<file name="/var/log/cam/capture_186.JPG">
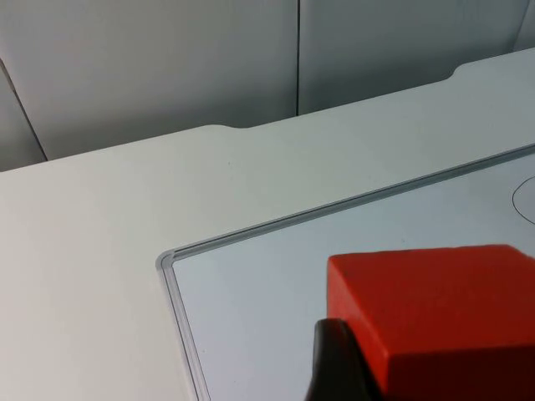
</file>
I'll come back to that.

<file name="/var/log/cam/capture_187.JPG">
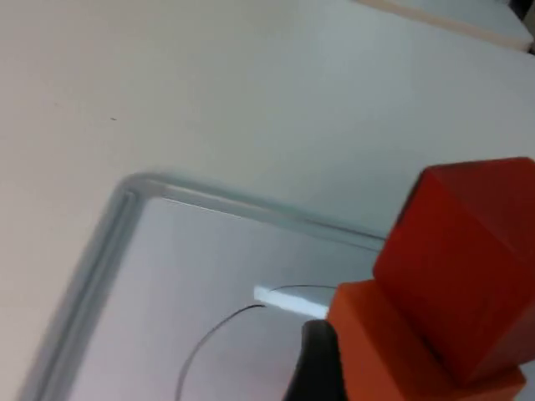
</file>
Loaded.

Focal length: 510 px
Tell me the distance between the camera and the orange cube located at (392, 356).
It's roughly 17 cm from the lens.
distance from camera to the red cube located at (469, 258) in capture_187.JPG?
About 16 cm from the camera.
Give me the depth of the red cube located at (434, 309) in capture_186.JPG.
About 10 cm.
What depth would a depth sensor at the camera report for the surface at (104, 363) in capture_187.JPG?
Depth: 22 cm.
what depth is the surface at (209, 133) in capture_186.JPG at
75 cm or so.
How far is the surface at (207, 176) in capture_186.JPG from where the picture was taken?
Approximately 68 cm.
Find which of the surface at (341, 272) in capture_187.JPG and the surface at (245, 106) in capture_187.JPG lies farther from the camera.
The more distant is the surface at (245, 106) in capture_187.JPG.
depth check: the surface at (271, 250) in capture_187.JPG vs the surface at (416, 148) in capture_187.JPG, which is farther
The surface at (416, 148) in capture_187.JPG is more distant.
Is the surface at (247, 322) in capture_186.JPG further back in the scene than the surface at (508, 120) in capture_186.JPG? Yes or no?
no
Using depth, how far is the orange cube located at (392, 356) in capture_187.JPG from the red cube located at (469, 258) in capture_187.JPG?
4 cm or so.
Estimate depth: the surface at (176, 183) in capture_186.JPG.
That's 67 cm.
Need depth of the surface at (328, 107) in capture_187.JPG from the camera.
Estimated at 44 cm.
